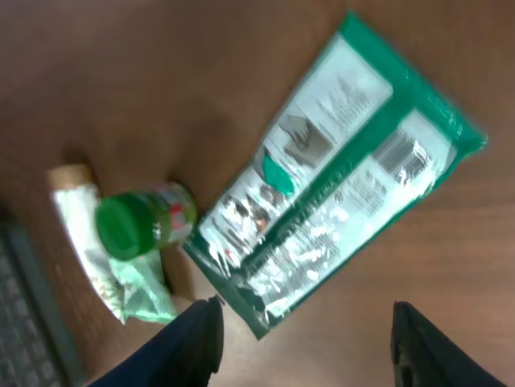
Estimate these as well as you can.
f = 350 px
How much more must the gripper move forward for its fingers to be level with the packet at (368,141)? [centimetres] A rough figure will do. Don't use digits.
Nineteen centimetres.
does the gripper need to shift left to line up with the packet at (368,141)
No.
